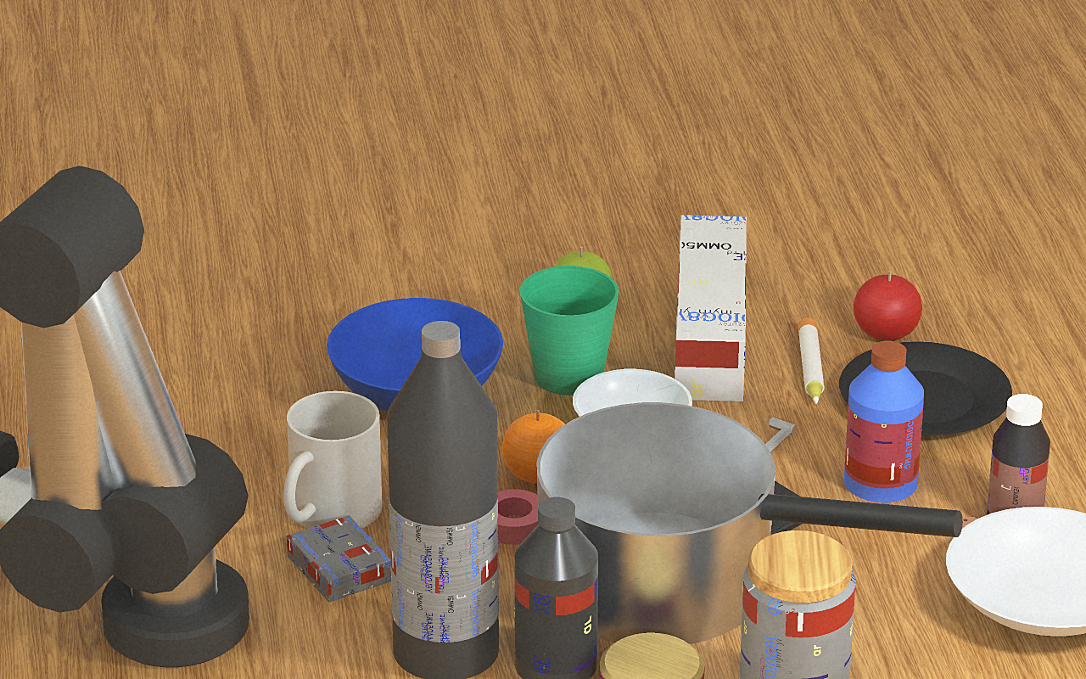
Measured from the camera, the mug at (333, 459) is 3.02 m away.
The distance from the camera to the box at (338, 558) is 2.99 m.
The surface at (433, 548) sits 2.81 m from the camera.
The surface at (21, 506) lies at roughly 2.86 m from the camera.
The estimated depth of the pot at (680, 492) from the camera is 3.07 m.
